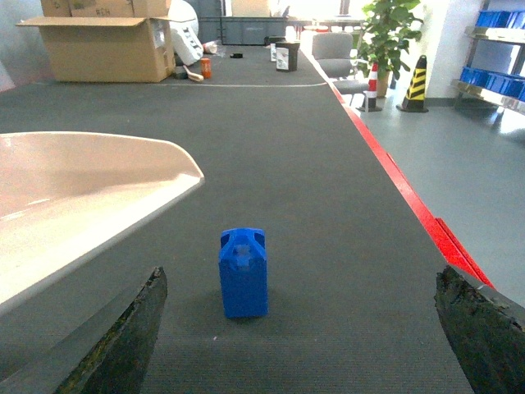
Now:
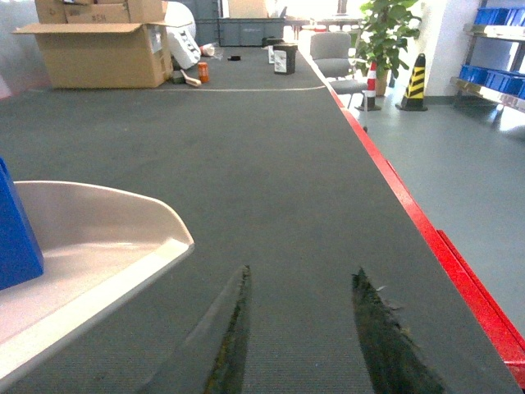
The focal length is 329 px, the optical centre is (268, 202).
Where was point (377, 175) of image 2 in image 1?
[378, 166]
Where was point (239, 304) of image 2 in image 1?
on the gripper
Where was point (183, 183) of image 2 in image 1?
hidden
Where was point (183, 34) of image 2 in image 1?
[186, 30]
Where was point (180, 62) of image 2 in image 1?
[183, 58]
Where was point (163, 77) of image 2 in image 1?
[166, 72]
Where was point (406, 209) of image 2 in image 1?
[406, 199]
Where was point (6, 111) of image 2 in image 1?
[10, 102]
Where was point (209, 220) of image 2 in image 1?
[211, 205]
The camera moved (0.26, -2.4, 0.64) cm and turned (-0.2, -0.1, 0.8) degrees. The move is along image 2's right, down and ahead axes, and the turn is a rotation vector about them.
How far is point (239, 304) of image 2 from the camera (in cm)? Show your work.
Match in image 1: it moves with the camera, so can't triangulate
Estimated depth ~ 8.1 cm
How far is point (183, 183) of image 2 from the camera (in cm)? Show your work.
Match in image 1: hidden, so can't triangulate
Estimated depth ~ 66.2 cm
